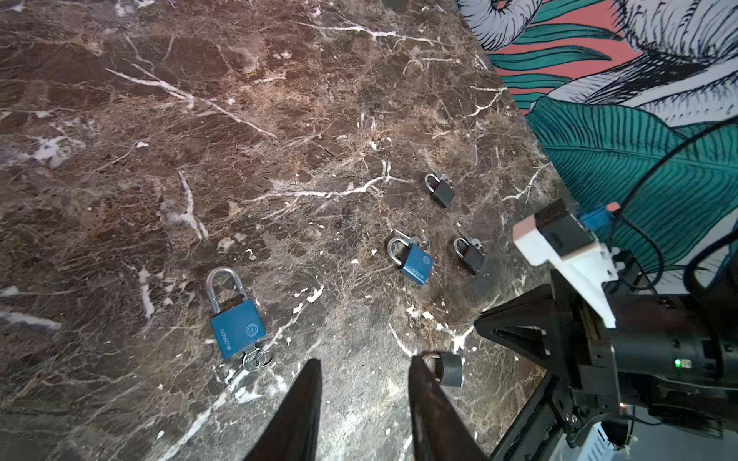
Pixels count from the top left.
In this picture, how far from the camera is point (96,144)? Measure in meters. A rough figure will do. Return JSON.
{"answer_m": 0.24}
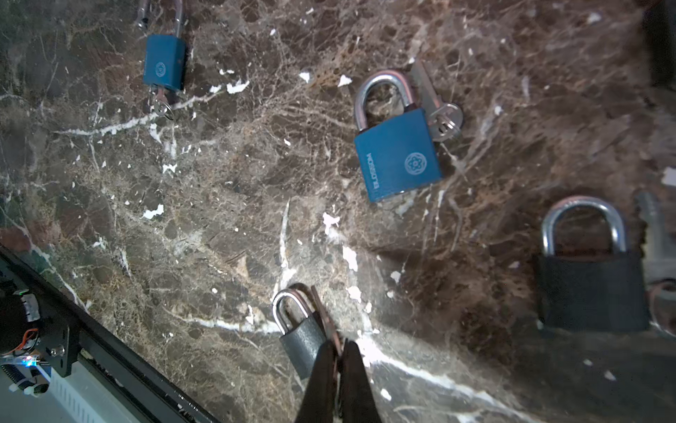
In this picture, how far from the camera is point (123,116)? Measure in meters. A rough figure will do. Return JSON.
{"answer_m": 0.23}
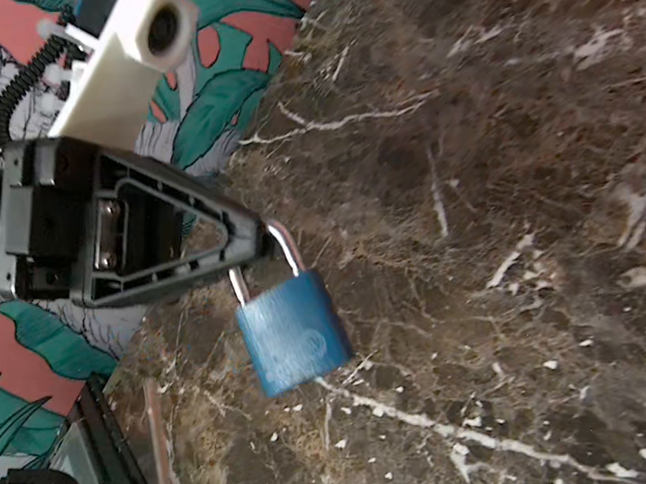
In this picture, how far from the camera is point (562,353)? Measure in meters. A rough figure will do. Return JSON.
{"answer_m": 0.35}
